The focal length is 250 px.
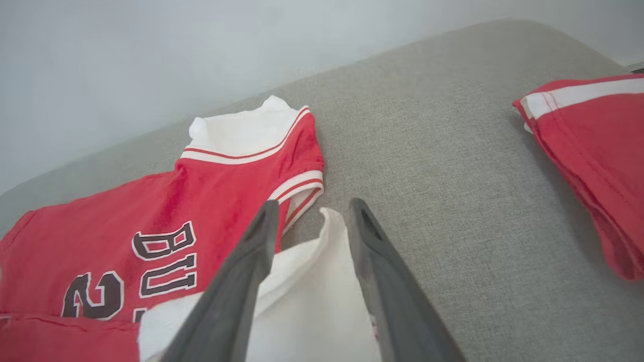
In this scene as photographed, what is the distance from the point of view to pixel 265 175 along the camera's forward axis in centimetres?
22.7

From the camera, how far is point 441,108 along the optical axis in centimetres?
23.6

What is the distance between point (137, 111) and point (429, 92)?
567 millimetres

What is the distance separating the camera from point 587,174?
5.67 inches

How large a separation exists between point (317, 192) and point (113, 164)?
1.058 ft

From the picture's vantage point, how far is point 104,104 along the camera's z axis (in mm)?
488

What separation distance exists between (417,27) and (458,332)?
500 millimetres

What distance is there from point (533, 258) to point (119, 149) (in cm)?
50.8

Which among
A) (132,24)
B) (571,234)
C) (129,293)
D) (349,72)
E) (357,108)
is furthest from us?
(132,24)

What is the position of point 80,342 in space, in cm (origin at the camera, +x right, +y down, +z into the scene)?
(-19.9, 11.7, 19.1)

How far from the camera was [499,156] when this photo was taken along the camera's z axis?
0.192 meters

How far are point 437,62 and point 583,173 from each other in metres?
0.206

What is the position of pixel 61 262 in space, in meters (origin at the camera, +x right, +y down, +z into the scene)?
(-0.277, 0.066, 0.249)

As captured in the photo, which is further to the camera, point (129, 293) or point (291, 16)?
point (291, 16)

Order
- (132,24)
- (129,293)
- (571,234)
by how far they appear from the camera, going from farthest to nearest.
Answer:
(132,24) > (129,293) > (571,234)

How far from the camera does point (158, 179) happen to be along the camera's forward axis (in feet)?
0.909

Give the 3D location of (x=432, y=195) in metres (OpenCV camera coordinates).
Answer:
(0.084, -0.003, 0.187)

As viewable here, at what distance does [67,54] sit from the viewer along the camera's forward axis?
1.330 feet

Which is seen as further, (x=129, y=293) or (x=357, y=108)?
(x=357, y=108)

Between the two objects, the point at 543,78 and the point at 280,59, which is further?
the point at 280,59

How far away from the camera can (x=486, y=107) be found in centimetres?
22.4

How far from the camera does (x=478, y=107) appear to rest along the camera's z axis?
0.226m

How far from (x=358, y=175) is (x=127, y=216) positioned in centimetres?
24.7
